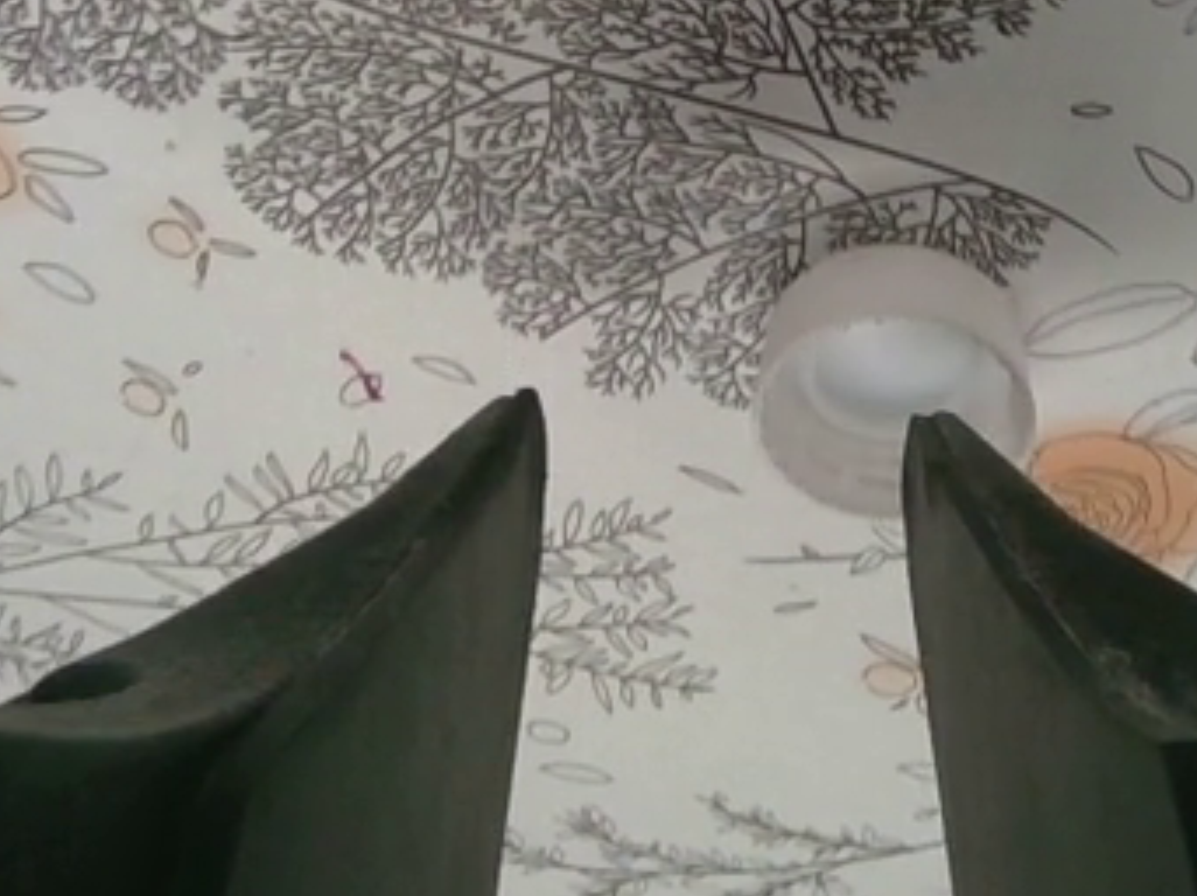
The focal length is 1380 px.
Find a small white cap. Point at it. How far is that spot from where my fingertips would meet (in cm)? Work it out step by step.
Where the fingertips would meet: at (722, 431), depth ≈ 14.9 cm
Small white cap: at (883, 337), depth ≈ 15.6 cm
Forward = object depth - fingertip depth = 15.6 - 14.9 = 0.7 cm
Right of the fingertips ≈ 1.8 cm
Down from the fingertips ≈ -1.0 cm
Distance = √(forward² + right² + down²) = √(0.7² + 1.8² + (-1.0)²) = 2.2 cm
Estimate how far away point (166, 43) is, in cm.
14.7
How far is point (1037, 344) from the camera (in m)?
0.160
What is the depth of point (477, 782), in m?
0.110
